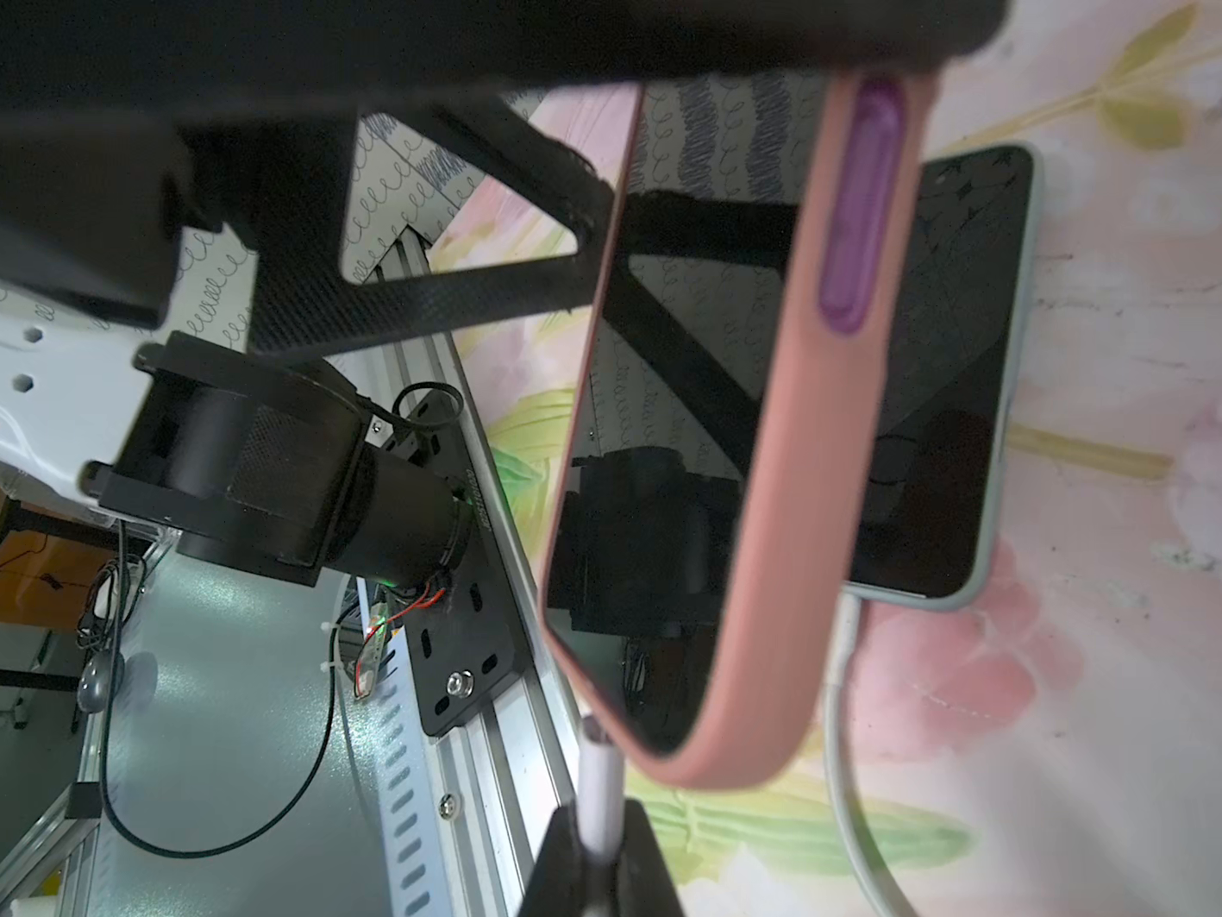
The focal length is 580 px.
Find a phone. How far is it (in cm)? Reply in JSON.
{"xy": [924, 544], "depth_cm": 17.8}
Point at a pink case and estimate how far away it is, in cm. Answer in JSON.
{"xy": [798, 601], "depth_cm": 5.2}
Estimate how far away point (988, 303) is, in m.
0.187
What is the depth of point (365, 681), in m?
0.338
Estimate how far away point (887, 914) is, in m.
0.158
